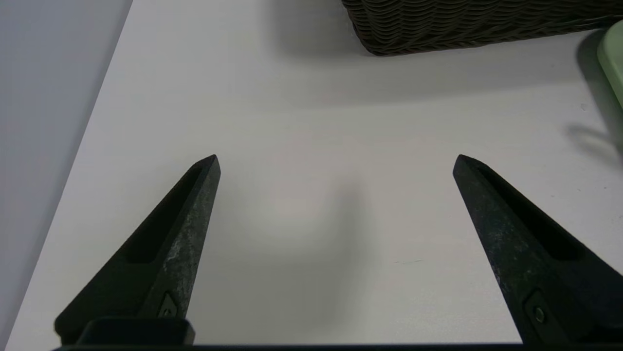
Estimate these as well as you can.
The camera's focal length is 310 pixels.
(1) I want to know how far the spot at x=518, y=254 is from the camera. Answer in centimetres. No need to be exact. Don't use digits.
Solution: Eight centimetres.
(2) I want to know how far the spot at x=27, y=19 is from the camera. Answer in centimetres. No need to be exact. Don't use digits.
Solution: Twenty-five centimetres.
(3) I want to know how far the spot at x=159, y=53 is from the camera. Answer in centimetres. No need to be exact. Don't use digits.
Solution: Thirty-two centimetres.
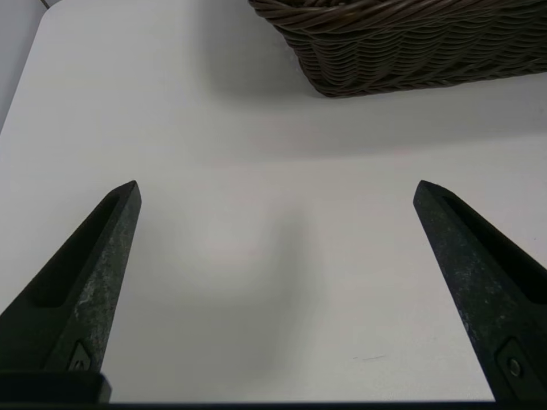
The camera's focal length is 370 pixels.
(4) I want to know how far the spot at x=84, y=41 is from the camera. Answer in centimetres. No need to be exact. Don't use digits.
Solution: Thirty-two centimetres.
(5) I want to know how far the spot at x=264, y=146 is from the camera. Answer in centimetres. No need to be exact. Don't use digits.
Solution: Twenty-five centimetres.
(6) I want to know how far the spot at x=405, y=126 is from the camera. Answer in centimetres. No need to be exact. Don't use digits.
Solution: Twenty-five centimetres.
